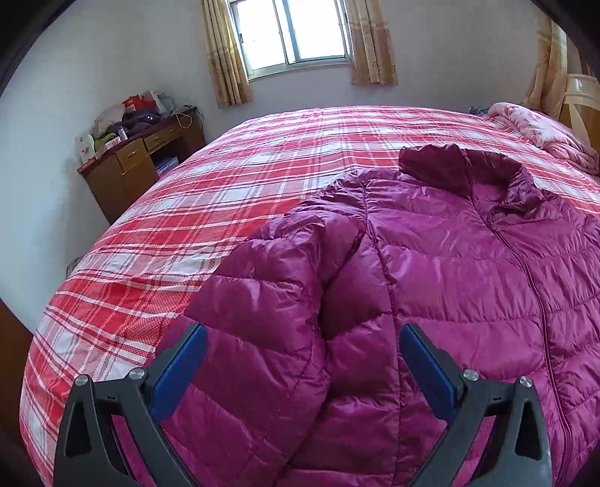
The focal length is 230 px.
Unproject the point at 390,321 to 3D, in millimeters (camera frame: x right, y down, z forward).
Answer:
(57, 42, 138)

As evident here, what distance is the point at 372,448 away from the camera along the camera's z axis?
9.1 cm

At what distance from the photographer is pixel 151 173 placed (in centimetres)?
138.9

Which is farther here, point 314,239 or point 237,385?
point 314,239

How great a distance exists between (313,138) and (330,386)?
0.59 m

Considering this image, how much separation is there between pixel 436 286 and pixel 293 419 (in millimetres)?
135

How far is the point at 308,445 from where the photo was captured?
3.86 inches

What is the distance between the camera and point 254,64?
5.132 ft

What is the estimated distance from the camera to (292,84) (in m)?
1.60

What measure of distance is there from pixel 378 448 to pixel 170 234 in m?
0.37

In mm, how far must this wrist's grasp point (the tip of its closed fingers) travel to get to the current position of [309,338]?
16

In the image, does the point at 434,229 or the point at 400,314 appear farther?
the point at 434,229

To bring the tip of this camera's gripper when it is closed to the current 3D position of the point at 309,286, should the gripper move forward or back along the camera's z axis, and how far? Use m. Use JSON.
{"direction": "forward", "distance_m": 0.029}

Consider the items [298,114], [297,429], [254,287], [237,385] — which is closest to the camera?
[297,429]

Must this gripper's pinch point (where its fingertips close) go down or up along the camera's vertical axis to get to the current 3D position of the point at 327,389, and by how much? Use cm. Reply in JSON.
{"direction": "down", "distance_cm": 4.2}

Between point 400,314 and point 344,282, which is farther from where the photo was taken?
point 344,282

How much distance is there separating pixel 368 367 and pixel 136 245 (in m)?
0.40

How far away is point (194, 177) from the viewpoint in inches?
19.48

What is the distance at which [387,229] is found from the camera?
197 mm

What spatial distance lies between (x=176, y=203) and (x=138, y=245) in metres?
0.13

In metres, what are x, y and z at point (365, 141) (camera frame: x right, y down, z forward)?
(0.152, -0.280, 0.485)

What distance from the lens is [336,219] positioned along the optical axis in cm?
19.5

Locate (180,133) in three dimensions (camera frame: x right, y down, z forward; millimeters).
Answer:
(-1107, -1143, 1663)

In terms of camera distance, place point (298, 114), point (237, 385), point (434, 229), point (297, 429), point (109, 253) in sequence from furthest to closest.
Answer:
1. point (298, 114)
2. point (109, 253)
3. point (434, 229)
4. point (237, 385)
5. point (297, 429)

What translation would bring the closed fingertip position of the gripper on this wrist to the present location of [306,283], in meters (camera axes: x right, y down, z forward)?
(0.003, -0.017, 0.028)

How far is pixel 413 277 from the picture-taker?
0.16 m

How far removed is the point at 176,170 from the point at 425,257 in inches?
28.98
